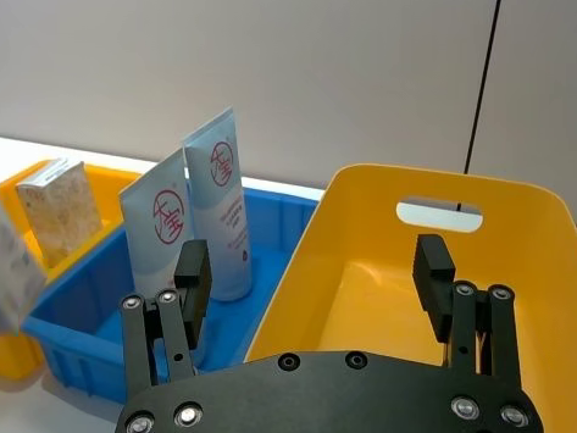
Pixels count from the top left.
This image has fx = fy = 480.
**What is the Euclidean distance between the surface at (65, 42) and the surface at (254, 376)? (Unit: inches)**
About 26.2 inches apart.

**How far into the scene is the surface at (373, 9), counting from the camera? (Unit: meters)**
Its depth is about 0.499 meters.

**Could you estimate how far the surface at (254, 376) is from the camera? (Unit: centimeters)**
About 12.1 centimeters from the camera.

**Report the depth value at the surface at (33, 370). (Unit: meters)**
0.399 meters from the camera.

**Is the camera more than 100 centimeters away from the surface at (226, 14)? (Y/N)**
N

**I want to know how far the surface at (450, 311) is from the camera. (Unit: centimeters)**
About 15.4 centimeters from the camera.

